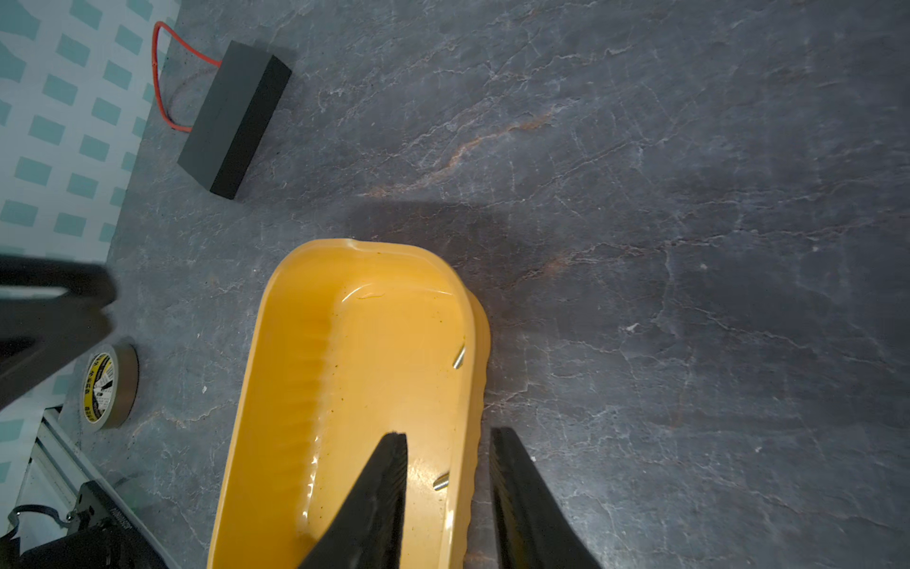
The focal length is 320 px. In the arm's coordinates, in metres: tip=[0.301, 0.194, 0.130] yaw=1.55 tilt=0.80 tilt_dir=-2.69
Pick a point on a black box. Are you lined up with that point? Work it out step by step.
Black box: at (251, 78)
Where the gripper would land if lowered vertically: (530, 405)
Error right in the picture ≈ -0.293 m
Error up in the picture ≈ 0.315 m
Picture right, in the arm's axes = (cos(yaw), sin(yaw)) = (cos(1.55), sin(1.55)) = (0.021, 1.000)
Picture up, in the arm's axes = (-sin(yaw), cos(yaw)) = (-1.000, 0.021)
Move = error right × picture right + error up × picture up = -0.293 × (0.021, 1.000) + 0.315 × (-1.000, 0.021) = (-0.321, -0.286) m
Target = tip + move = (0.301, 0.194) + (-0.321, -0.286) = (-0.020, -0.092) m
Distance to move = √((-0.321)² + (-0.286)²) = 0.430 m
Lined up (within 0.02 m)? 0.430 ≥ 0.02, so no
